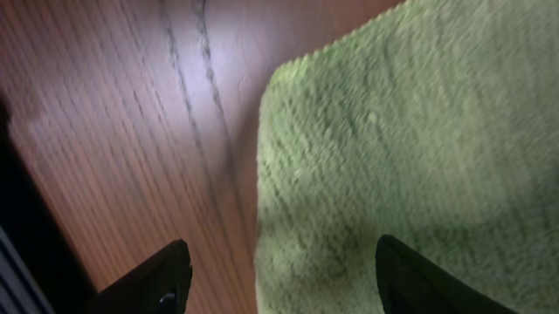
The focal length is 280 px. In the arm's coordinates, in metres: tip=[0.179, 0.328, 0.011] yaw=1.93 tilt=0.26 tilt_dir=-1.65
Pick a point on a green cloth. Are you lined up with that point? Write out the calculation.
Green cloth: at (408, 133)
Spot straight below the gripper: (290, 222)
Gap right in the image ≈ 0.039 m
Gap up in the image ≈ 0.040 m
Image right, in the arm's axes = (cos(yaw), sin(yaw)) = (cos(1.93), sin(1.93)) = (-0.352, 0.936)
Image up, in the arm's axes = (-sin(yaw), cos(yaw)) = (-0.936, -0.352)
Move = gap right × image right + gap up × image up = 0.039 × (-0.352, 0.936) + 0.040 × (-0.936, -0.352) = (-0.051, 0.022) m
Goal = tip + move = (0.179, 0.328) + (-0.051, 0.022) = (0.128, 0.350) m
Length of the move = √((-0.051)² + 0.022²) = 0.056 m
Lined up (within 0.02 m)? 0.056 ≥ 0.02, so no
